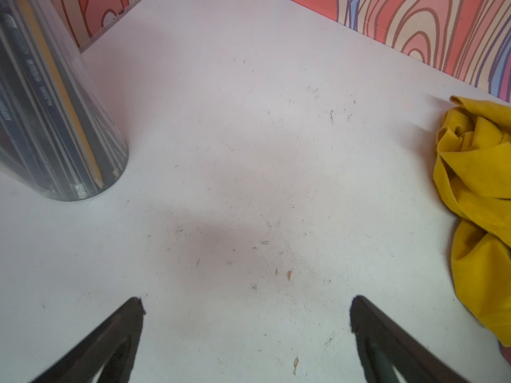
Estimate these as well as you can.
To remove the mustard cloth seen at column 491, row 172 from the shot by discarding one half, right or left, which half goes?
right

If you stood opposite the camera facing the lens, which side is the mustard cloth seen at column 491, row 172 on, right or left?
left

